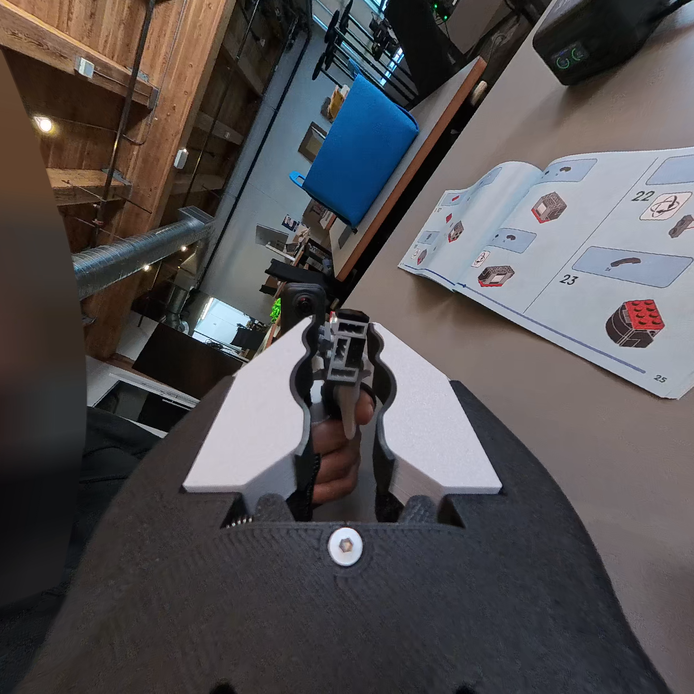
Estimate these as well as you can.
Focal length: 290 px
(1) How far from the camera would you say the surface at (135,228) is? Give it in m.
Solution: About 4.286 m from the camera.
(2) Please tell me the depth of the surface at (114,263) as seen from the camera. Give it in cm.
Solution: It's roughly 339.1 cm from the lens.
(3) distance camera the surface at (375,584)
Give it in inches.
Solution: Somewhere near 1.8 in.
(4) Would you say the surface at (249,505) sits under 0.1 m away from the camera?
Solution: Yes.
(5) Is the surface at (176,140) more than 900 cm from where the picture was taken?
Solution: No.
